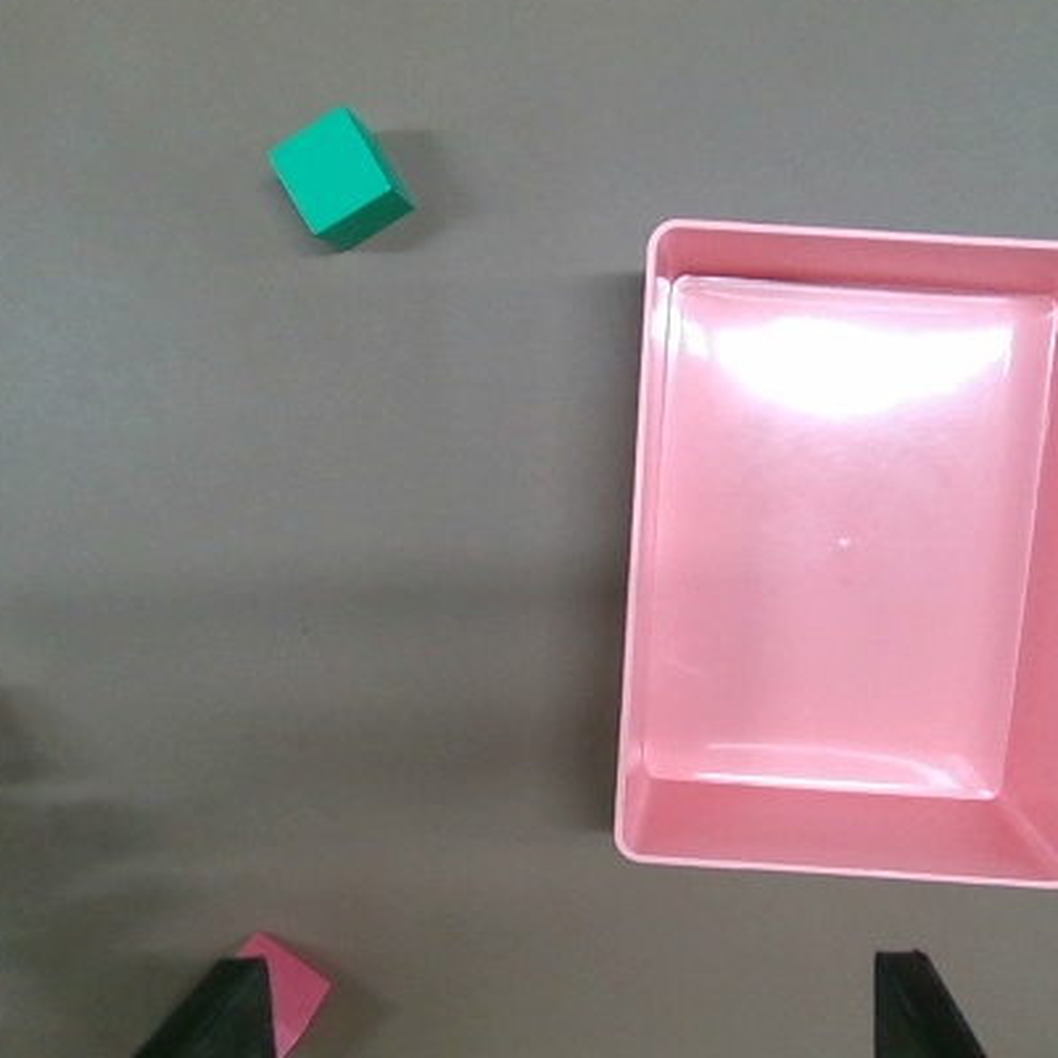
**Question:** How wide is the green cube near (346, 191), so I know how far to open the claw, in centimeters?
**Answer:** roughly 5.2 cm

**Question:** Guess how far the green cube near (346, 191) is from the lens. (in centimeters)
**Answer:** I'd say 52.9 cm.

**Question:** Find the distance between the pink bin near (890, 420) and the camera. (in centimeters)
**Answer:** The camera is 58.9 cm from the pink bin near (890, 420).

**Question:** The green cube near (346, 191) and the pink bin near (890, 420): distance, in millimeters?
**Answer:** Estimated: 322 mm.

